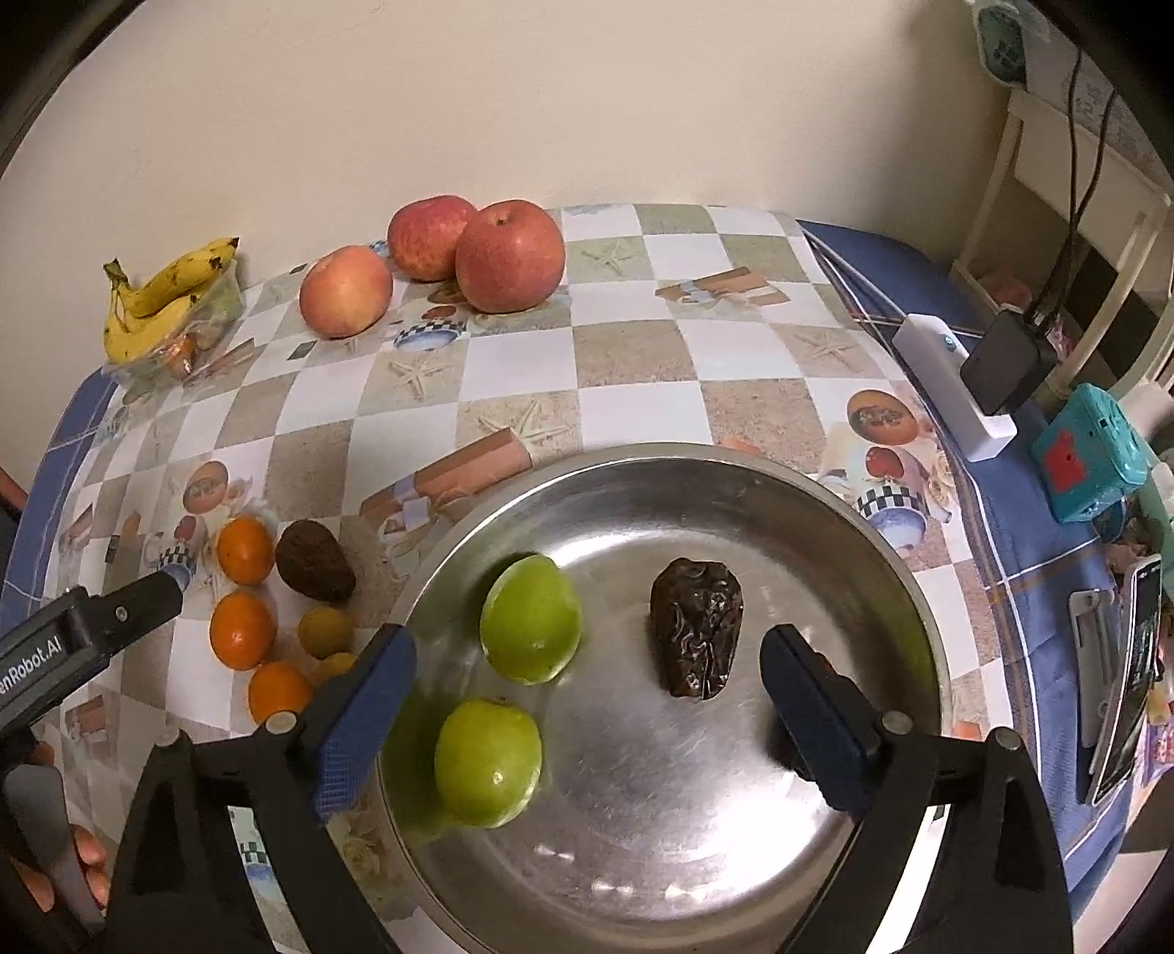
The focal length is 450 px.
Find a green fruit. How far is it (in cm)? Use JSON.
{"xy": [532, 614], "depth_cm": 15.9}
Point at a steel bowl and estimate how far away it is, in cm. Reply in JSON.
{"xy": [670, 829], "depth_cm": 14.5}
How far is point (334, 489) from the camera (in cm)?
22.3
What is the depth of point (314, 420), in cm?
24.5
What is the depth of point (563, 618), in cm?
16.2
